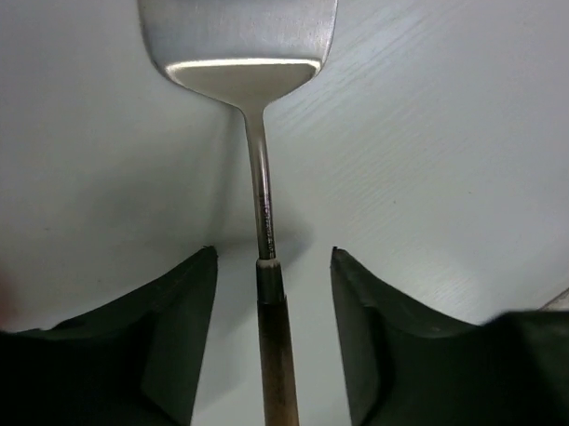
<question>Using depth, how far is the spot at pixel column 160, row 58 from the spot at pixel column 380, row 272, in m? Roughly is fine.</question>
<answer>approximately 0.15 m</answer>
<question>Find the depth of the spot at pixel column 450, row 13. I need it in m. Roughly is fine.</question>
<answer>approximately 0.13 m</answer>
<question>Report the depth value at the spot at pixel column 380, row 272. I need it in m. Roughly is fine.</question>
<answer>approximately 0.20 m</answer>
<question>From the camera, how far is the spot at pixel column 487, row 168, in m? Roughly is fine.</question>
<answer>approximately 0.19 m</answer>
<question>What depth does the camera see the spot at pixel column 17, row 110 at, in m? Roughly is fine.</question>
<answer>approximately 0.10 m</answer>
